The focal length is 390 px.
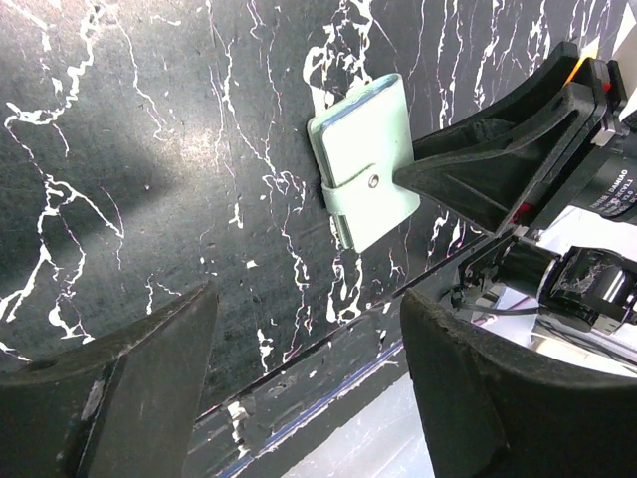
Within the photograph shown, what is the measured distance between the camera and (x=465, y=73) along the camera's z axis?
32.1 centimetres

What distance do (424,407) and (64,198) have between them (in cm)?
16.2

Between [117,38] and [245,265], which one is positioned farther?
[245,265]

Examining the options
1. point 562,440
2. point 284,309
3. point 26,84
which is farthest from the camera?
point 284,309

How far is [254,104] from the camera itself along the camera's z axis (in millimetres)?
208

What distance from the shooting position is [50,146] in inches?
6.12

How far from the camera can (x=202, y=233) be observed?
0.214 meters

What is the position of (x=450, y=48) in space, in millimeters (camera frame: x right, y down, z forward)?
(107, -149, 298)

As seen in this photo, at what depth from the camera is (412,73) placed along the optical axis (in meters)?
0.280

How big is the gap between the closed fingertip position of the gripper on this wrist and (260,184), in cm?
9.8

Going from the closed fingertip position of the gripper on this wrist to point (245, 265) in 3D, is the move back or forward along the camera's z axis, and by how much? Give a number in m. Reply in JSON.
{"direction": "forward", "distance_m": 0.093}

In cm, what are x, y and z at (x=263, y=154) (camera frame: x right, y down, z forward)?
(-2.7, -4.9, 22.3)

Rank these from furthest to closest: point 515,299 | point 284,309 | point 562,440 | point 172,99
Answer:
point 515,299 → point 284,309 → point 172,99 → point 562,440

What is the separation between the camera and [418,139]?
11.36 inches

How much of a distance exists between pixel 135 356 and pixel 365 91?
0.726 ft

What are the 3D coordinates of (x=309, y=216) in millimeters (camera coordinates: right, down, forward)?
(-2, -17, 262)

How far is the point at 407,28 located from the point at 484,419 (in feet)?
0.855

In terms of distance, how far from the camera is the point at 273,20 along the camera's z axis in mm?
198

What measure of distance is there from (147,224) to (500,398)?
173 mm

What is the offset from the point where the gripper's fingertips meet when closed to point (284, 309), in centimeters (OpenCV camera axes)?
(-1.8, 2.9, 12.8)

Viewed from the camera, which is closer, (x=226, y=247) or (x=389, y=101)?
(x=226, y=247)

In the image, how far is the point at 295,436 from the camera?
1.130 feet

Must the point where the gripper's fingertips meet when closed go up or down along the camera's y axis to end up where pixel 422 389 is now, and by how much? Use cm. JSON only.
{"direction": "down", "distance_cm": 2.5}

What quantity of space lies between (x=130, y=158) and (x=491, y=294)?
0.477 metres

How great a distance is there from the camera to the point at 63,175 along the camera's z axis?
0.162 m

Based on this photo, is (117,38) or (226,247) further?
(226,247)

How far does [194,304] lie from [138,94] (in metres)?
0.106
